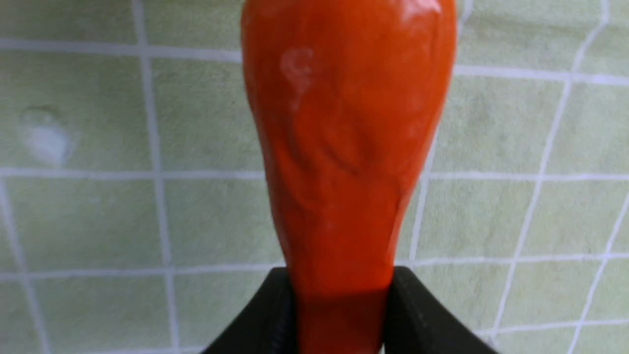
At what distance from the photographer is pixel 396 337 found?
99 millimetres

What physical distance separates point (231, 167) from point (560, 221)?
0.140 meters

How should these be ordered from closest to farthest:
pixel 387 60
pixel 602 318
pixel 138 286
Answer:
pixel 387 60 → pixel 138 286 → pixel 602 318

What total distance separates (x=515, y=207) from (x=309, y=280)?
0.399 ft

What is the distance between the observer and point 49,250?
0.147 metres

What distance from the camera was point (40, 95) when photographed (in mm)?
125

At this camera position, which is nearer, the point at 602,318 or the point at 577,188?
the point at 577,188

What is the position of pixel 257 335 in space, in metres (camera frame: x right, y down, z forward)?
(-0.012, 0.028, 0.082)

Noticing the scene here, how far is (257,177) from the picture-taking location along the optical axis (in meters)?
0.151

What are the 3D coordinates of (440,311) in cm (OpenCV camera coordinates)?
(2.3, 2.5, 9.0)

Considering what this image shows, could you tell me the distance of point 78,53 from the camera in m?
0.122

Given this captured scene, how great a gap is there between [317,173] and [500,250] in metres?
0.139

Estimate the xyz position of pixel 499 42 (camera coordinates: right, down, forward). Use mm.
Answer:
(58, -47, 148)

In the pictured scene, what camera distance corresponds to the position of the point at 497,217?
182mm

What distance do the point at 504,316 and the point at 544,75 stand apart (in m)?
0.111

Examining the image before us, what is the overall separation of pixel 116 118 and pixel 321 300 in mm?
84

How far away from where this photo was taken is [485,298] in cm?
20.0

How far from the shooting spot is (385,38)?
6.7 centimetres

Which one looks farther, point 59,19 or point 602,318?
point 602,318

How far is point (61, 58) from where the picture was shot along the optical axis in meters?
0.121

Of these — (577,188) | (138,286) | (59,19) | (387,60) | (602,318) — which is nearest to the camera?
(387,60)

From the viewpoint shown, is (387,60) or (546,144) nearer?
(387,60)
